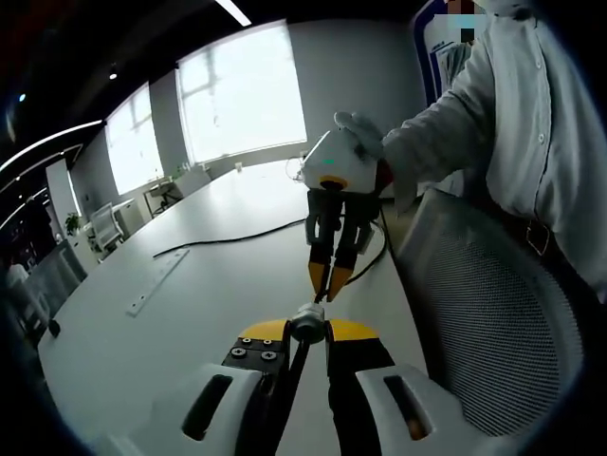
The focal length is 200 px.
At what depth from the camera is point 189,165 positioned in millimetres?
2518

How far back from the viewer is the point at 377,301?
0.307 meters

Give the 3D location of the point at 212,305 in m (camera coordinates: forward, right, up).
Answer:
(0.345, -0.187, -0.149)

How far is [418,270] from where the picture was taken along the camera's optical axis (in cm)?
30.8

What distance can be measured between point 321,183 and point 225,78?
2823mm

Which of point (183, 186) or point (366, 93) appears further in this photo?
point (366, 93)

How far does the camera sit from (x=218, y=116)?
7.195 ft

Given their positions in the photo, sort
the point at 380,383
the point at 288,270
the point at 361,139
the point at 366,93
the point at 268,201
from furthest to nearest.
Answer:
the point at 366,93 > the point at 268,201 > the point at 288,270 > the point at 361,139 > the point at 380,383

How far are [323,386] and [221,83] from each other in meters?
3.001

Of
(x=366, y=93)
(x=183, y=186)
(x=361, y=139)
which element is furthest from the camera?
(x=366, y=93)

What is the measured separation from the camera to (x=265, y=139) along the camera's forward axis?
2294 millimetres

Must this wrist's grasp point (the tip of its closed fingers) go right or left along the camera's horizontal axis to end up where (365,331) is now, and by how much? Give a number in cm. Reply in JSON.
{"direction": "right", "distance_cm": 2.6}

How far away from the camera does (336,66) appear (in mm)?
1664

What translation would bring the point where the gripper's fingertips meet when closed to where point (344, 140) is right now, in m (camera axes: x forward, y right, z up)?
(0.054, 0.030, 0.141)

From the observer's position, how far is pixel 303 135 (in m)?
2.203

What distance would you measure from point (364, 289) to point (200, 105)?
303.0 cm

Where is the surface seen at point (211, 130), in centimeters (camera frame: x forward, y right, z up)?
(230.3, -133.7, 136.9)

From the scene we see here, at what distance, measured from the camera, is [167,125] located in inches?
89.12

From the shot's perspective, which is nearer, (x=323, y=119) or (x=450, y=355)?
(x=450, y=355)

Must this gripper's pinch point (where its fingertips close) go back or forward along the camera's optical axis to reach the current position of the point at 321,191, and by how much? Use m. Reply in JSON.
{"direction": "forward", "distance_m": 0.115}

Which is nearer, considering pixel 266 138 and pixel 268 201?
pixel 268 201

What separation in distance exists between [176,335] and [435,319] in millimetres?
436

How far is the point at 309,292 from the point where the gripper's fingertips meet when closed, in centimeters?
24.4

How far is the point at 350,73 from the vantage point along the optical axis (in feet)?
5.498

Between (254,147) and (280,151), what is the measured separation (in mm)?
369

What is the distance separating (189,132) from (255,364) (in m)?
3.221

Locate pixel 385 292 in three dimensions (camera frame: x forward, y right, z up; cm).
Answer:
(32.1, 13.6, -10.9)
